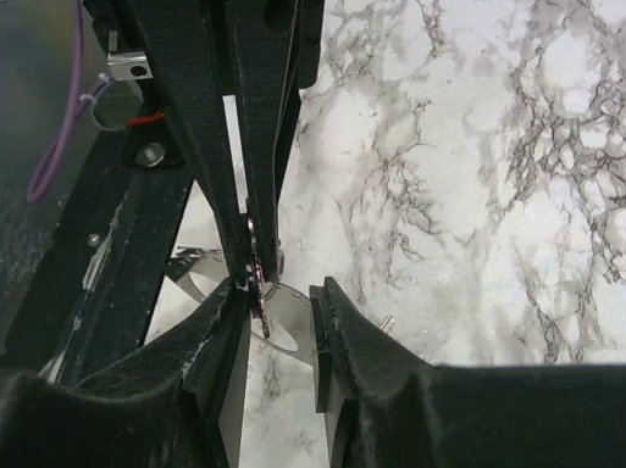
<question>Quick one: depth of the point at x=232, y=284? (in millimetres) Just the number.</question>
<answer>135</answer>
<question>Quick one: depth of the point at x=67, y=18? (in millimetres) Just the number.</question>
<answer>637</answer>
<question>Quick one: depth of the point at x=53, y=374? (in millimetres) Just the number.</question>
<answer>379</answer>
<question>Quick one: depth of the point at x=470, y=267? (in millimetres) Just the number.</question>
<answer>372</answer>
<question>Quick one: depth of the point at x=241, y=363? (in millimetres) Just the number.</question>
<answer>121</answer>
<question>Quick one: depth of the point at x=572, y=123? (in millimetres) Just the number.</question>
<answer>423</answer>
